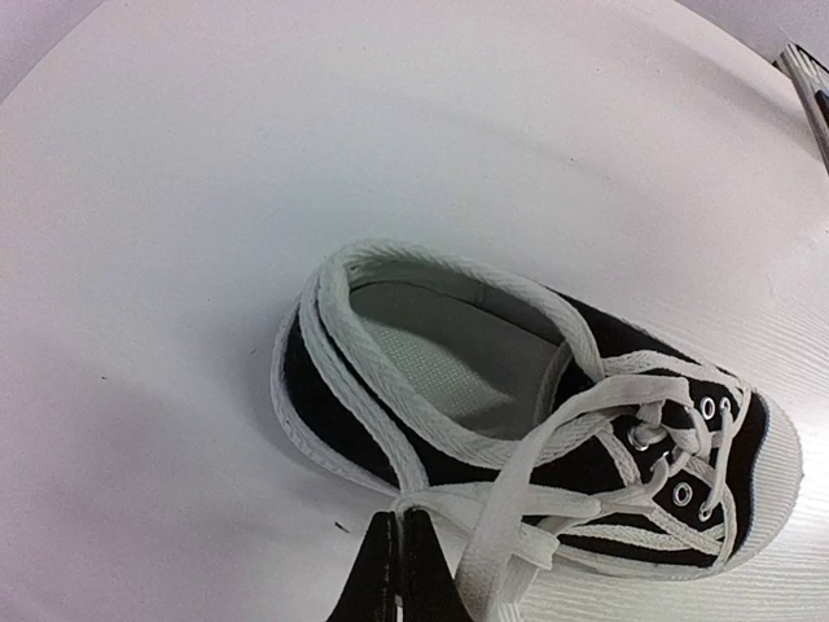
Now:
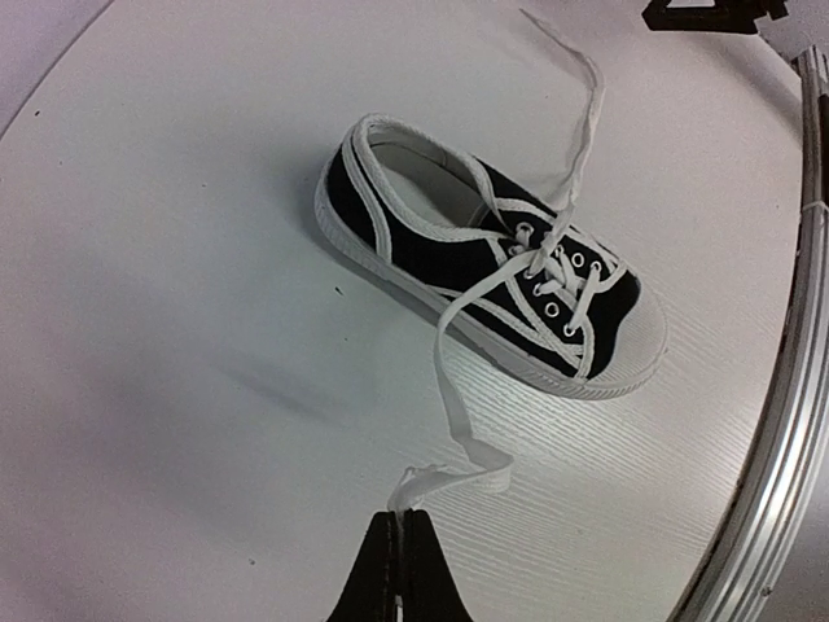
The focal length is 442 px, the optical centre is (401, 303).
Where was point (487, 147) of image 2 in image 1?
[518, 248]
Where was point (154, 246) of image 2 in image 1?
[55, 477]
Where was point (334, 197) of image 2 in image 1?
[308, 413]
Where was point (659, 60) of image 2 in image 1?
[674, 88]
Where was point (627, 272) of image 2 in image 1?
[752, 394]
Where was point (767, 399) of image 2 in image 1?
out of view
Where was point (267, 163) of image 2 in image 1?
[192, 333]
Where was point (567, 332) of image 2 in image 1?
[704, 515]
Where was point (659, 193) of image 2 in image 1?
[730, 257]
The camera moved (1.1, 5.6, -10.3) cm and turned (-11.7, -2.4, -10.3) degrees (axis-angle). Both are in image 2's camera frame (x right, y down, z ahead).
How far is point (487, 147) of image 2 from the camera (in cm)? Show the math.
Same point in image 1: (518, 248)
Lens distortion: too large to triangulate
Estimated depth ~ 29.8 cm
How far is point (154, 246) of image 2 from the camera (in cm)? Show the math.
Same point in image 1: (55, 477)
Lens distortion: too large to triangulate
Estimated depth ~ 26.1 cm
